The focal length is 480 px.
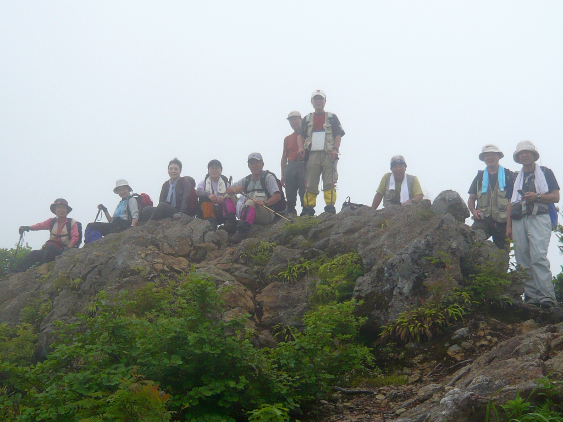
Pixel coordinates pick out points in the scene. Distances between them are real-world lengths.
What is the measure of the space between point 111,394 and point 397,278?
4.80m

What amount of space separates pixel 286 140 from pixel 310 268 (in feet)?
16.0

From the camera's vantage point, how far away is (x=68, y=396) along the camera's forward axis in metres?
4.36

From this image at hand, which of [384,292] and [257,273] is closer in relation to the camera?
[384,292]

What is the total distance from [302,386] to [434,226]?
14.4 feet

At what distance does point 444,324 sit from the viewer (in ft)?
22.9

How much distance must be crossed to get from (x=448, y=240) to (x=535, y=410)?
15.8ft

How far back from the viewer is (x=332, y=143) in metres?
12.1

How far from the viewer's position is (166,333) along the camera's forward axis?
15.9 feet

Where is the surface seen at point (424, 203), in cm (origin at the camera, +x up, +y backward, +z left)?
(14, -925, -279)

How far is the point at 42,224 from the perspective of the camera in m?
13.5

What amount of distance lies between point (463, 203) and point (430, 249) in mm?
2514

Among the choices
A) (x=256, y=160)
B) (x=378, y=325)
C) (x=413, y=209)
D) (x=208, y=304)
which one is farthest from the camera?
(x=256, y=160)

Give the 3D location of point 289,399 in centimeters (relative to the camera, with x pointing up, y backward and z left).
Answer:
(-196, -494, -8)

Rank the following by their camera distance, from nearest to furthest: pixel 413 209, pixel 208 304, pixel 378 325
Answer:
pixel 208 304, pixel 378 325, pixel 413 209

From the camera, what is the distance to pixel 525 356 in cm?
448

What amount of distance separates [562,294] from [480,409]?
6386 mm

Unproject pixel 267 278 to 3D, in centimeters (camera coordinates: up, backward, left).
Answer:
(-137, -959, 28)

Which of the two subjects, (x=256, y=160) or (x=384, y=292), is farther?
(x=256, y=160)

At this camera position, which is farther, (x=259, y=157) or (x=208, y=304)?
(x=259, y=157)

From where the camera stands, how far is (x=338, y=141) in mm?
12047

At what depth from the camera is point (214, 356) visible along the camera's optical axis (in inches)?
188

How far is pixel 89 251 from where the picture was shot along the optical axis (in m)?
11.4
